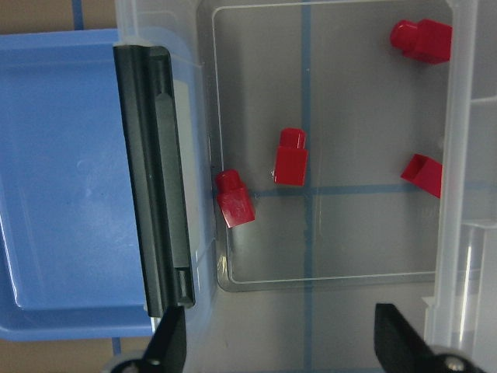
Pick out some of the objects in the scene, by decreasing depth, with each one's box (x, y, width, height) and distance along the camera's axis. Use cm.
blue plastic tray: [0, 30, 151, 310], 42.3 cm
clear plastic bin: [116, 0, 381, 372], 40.2 cm
red toy block: [215, 169, 40, 59], 37.0 cm
red toy block: [401, 154, 42, 44], 36.9 cm
red toy block: [273, 128, 35, 58], 35.9 cm
red toy block: [391, 19, 61, 45], 34.2 cm

